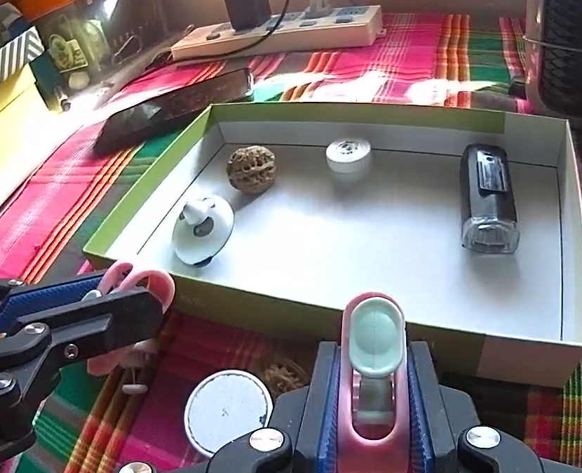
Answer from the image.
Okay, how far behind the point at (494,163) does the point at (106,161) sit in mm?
Just about 158 mm.
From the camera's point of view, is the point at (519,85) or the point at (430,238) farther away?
The point at (519,85) is farther.
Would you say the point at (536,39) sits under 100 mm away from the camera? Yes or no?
no
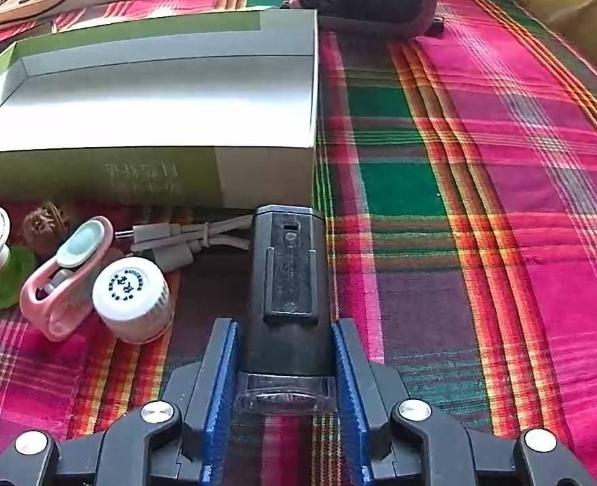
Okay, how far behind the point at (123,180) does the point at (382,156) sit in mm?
Just about 36 mm.
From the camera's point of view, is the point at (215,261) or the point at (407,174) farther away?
The point at (407,174) is farther.
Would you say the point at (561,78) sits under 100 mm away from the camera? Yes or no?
no
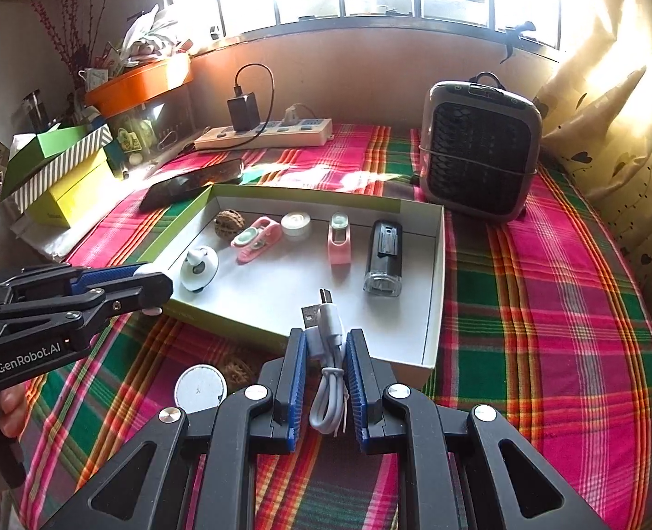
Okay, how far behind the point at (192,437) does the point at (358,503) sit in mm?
Just about 51 mm.
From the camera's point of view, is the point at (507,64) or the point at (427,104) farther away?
The point at (507,64) is farther.
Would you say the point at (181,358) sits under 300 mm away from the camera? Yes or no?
yes
